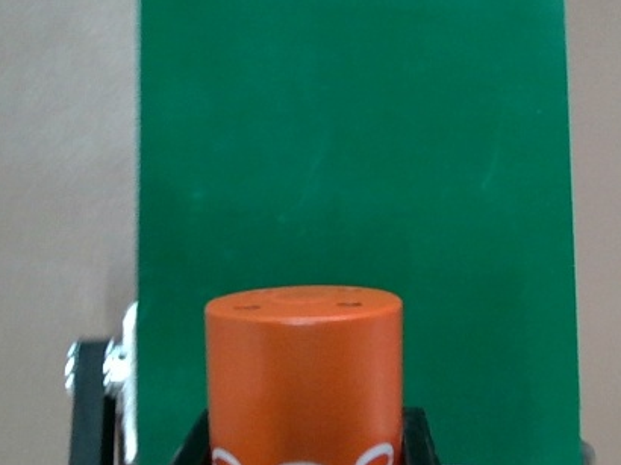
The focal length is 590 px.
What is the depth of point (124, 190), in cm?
24.6
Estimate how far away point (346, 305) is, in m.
0.13
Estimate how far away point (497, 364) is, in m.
0.20
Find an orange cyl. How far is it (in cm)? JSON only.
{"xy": [303, 359], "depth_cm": 11.2}
